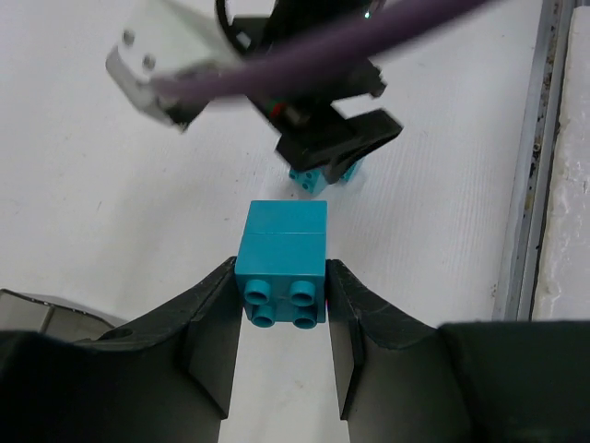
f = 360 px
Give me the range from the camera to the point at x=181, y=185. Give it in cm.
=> Somewhere near 39.6 cm.
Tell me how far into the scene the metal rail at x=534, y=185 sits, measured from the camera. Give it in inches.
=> Looks like 14.3 in.
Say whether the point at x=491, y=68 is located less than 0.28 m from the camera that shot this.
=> No
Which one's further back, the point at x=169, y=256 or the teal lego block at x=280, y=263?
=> The point at x=169, y=256 lies farther out.
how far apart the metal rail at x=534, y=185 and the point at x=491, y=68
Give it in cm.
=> Around 13.7 cm, point to point.
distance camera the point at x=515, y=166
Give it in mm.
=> Estimated at 366 mm.
